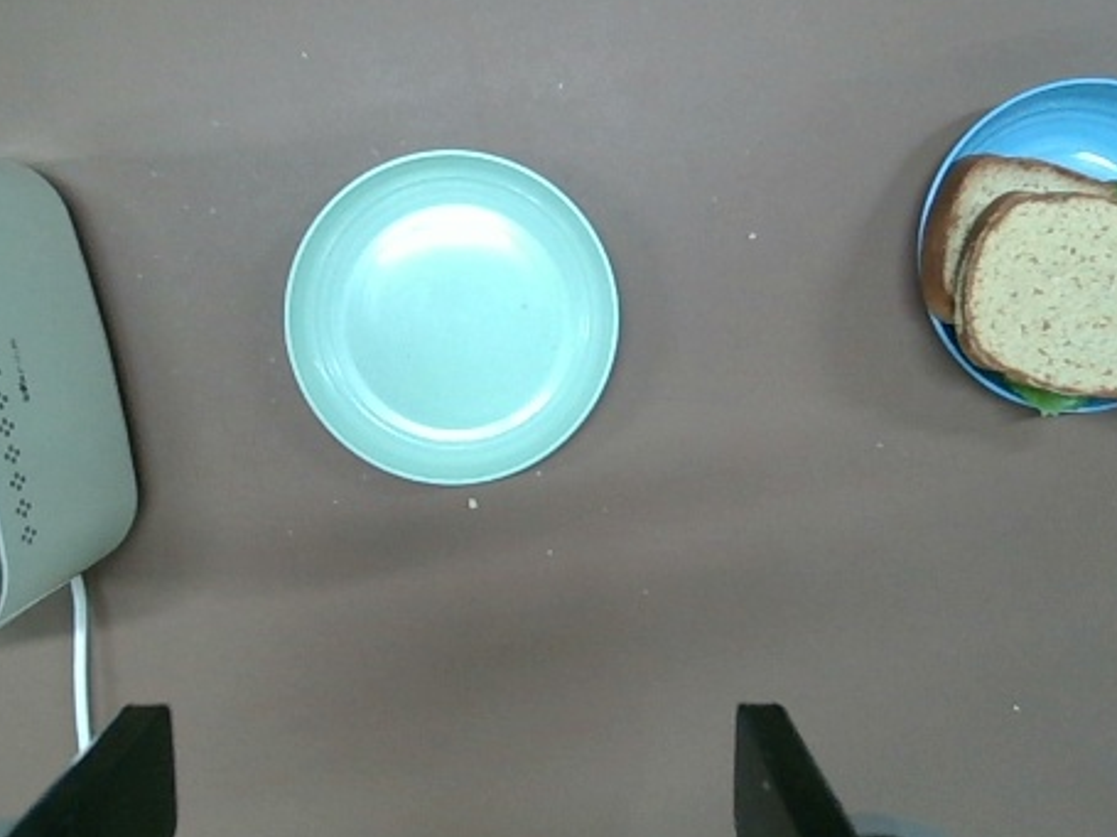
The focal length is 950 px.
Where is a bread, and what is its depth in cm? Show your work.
Pixel: (1091, 293)
Endpoints: (1072, 394), (1113, 200)
Apparent size = √((1113 - 1072)² + (394 - 200)²) = 198 px
Physical size ≈ 10.9 cm
Distance from the camera = focal length × physical size / apparent size = 950 × 10.9 / 198 = 52.3 cm
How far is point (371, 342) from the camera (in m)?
0.582
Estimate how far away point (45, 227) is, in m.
0.531
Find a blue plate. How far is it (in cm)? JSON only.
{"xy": [1113, 131], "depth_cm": 57.4}
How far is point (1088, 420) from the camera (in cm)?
59.9
